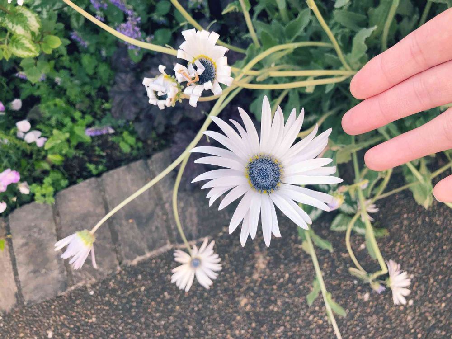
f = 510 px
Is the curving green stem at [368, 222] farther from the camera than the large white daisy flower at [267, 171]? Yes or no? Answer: yes
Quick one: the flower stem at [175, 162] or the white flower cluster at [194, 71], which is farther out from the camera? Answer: the flower stem
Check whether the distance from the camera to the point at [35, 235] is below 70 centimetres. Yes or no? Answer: yes
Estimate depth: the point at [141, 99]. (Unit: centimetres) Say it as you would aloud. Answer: forty-one centimetres
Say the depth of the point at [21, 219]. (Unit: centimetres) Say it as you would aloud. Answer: forty-four centimetres
